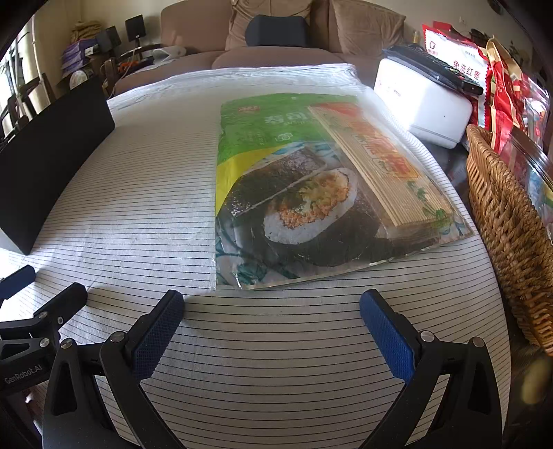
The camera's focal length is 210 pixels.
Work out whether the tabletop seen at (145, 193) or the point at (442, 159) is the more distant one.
the point at (442, 159)
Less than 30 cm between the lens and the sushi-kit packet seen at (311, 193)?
yes
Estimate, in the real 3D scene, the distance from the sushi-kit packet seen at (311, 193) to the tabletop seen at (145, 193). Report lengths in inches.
roughly 5.7 in
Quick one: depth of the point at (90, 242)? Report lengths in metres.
roughly 0.134 m
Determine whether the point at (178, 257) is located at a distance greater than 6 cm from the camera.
yes
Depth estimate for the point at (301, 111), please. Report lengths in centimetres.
roughly 24.6 cm
